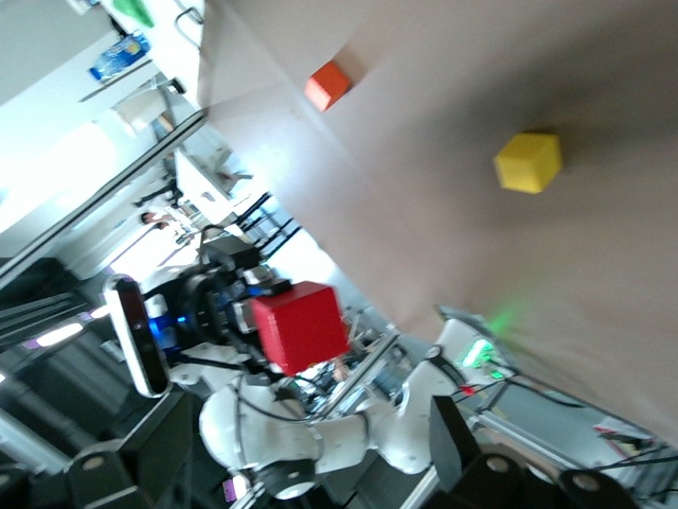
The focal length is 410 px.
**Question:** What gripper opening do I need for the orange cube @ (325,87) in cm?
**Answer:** around 7.0 cm

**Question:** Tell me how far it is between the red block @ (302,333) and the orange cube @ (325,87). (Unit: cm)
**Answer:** around 48.9 cm

